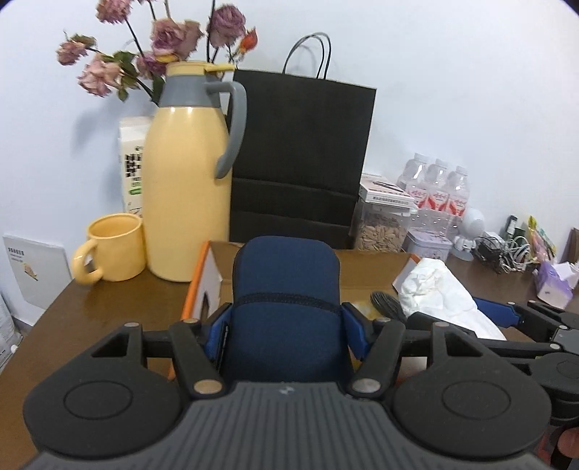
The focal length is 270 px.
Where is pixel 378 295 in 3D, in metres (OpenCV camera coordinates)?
(0.114, 0.069, 0.325)

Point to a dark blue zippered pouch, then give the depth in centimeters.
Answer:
[286,289], 13.1 centimeters

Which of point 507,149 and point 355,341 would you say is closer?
point 355,341

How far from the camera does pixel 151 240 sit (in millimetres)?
362

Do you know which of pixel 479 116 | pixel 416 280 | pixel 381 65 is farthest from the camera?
pixel 479 116

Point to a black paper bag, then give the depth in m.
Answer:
[300,159], 0.463 m

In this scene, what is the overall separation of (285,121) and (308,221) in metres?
0.189

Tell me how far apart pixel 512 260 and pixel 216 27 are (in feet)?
2.934

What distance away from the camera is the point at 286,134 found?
446 millimetres

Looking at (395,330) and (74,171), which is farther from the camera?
(74,171)

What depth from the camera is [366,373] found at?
66 millimetres

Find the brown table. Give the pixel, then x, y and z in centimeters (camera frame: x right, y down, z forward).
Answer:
(109,311), at (-24.1, 9.4, 29.7)

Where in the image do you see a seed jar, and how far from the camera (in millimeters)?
[384,231], 502 millimeters

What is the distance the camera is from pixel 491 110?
1.640ft

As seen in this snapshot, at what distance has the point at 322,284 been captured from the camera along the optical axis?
0.136 meters

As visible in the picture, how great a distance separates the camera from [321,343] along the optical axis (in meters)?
0.116

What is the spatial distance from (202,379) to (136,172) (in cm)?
43.5

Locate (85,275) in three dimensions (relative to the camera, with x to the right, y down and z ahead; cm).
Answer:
(-28.9, 4.8, 30.4)

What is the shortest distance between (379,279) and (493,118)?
1.851ft

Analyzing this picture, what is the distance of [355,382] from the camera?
0.061 m

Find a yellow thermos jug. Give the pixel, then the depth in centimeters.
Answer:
(188, 180), 32.4 centimeters

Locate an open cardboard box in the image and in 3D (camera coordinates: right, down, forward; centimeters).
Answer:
(366, 267), at (12.2, 4.1, 41.3)

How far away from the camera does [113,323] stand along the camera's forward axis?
28.1cm
